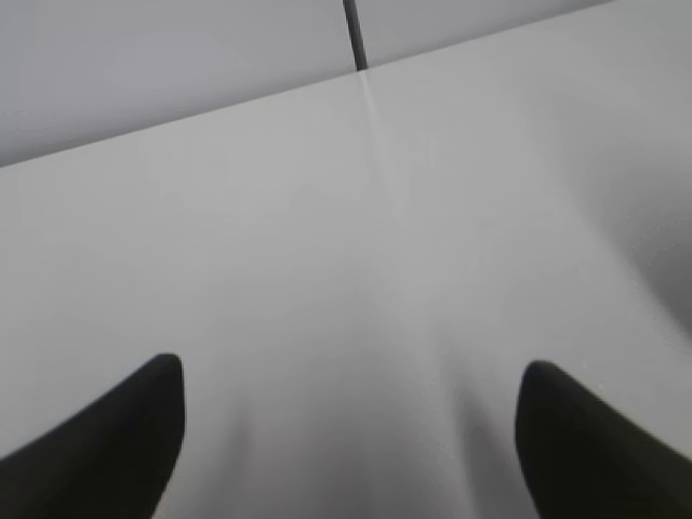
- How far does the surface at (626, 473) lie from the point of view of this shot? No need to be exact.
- 8 cm
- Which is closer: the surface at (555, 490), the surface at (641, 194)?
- the surface at (555, 490)
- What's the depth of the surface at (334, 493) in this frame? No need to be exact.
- 19 cm
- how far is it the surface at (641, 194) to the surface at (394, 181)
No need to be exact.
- 14 cm
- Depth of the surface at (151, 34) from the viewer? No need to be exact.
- 39 cm
